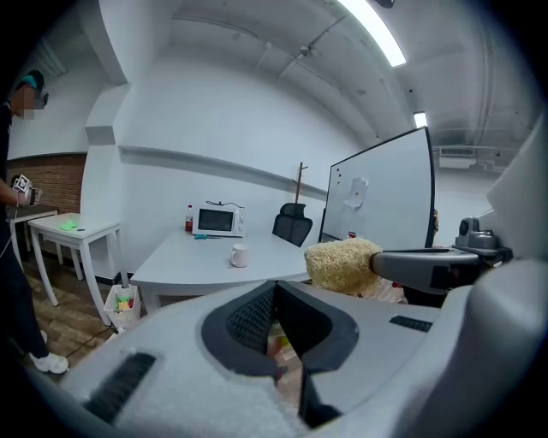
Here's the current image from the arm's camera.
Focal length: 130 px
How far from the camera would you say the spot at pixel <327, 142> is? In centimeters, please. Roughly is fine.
193 centimetres

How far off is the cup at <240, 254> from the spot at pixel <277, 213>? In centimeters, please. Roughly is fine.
123 centimetres

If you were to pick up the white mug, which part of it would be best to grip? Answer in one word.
Handle

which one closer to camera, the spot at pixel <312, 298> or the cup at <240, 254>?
the spot at pixel <312, 298>

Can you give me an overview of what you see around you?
I'm in a white-walled room with white tables, a microwave, a mug, a dark chair and a large whiteboard. Close to me, a robotic gripper is holding a fuzzy, yellowish-beige item. A person in dark clothes stands at the left edge, near a small white table and a bin.

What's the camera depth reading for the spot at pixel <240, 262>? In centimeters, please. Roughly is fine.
57 centimetres

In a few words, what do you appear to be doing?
Holding a sponge-like item, perhaps for cleaning.

